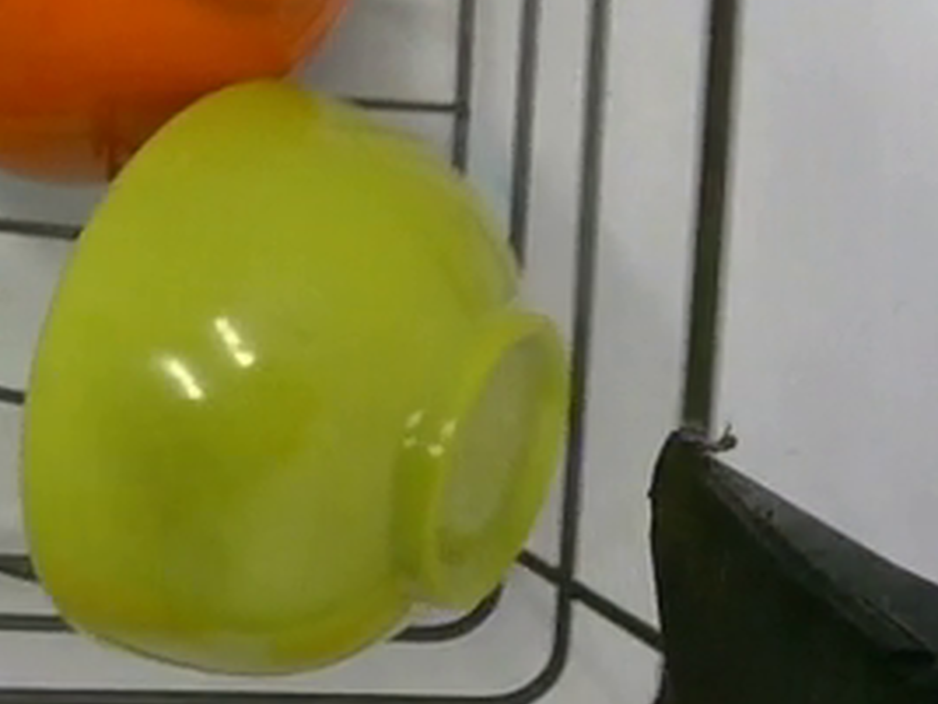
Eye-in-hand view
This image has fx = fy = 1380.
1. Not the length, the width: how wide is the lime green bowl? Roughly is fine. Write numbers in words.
eighty-nine millimetres
